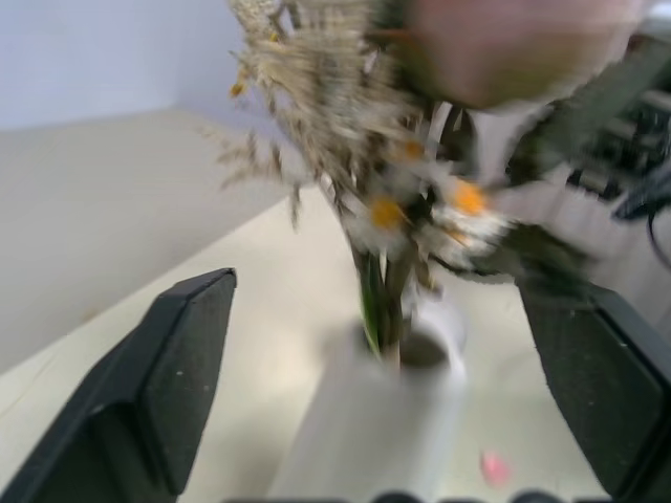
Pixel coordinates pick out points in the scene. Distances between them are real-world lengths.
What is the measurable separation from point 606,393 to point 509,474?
0.245 meters

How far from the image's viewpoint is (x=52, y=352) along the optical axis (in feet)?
0.917

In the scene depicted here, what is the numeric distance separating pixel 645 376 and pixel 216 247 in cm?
41.7

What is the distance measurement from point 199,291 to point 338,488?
0.106 meters

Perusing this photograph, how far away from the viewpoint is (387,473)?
14.2 centimetres

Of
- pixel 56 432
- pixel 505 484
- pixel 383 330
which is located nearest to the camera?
pixel 56 432

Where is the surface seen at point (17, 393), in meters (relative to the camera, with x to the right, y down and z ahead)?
(-0.194, 0.085, 0.249)

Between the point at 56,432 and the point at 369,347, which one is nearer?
the point at 56,432

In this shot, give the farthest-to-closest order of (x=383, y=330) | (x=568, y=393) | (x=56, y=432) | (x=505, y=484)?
1. (x=505, y=484)
2. (x=383, y=330)
3. (x=568, y=393)
4. (x=56, y=432)

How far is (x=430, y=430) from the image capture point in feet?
0.465

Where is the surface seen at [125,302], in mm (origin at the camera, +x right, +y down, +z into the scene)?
(-172, 40, 337)

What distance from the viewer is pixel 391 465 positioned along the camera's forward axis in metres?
0.141

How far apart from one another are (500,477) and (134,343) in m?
0.280

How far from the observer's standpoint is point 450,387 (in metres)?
0.138

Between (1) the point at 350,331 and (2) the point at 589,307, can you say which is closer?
(2) the point at 589,307

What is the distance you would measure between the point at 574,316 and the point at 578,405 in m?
0.017

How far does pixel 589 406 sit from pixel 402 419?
69 millimetres

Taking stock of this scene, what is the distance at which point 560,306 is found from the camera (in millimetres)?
82

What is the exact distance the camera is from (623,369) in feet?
0.218

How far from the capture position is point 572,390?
0.080 meters

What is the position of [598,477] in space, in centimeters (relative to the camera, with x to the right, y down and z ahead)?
(4.7, 4.0, 7.3)

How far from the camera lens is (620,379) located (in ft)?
0.220

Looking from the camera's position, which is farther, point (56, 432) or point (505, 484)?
point (505, 484)
